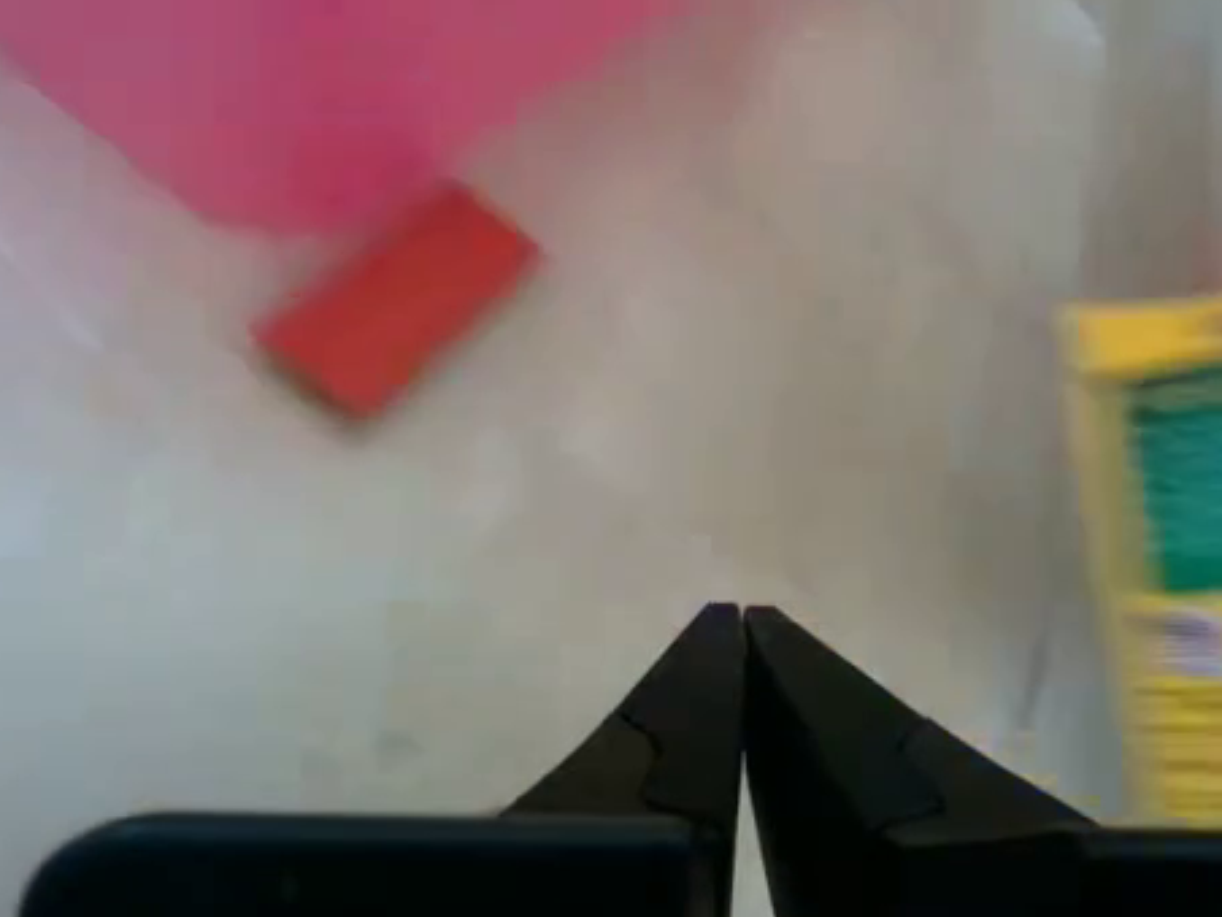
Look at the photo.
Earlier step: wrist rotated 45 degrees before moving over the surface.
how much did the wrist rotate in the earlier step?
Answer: 45 degrees
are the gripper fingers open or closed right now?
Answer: The fingers look closed, with their tips together.
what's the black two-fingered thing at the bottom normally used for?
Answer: It's a gripper, used for grasping and holding objects.
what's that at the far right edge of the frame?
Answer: a yellow frame or box with a green panel
Not the length, the width: how wide is the red block @ (396, 298) (cm)?
Answer: 2.4
Depth reading at the red block @ (396, 298) (cm)?
Answer: 14.5
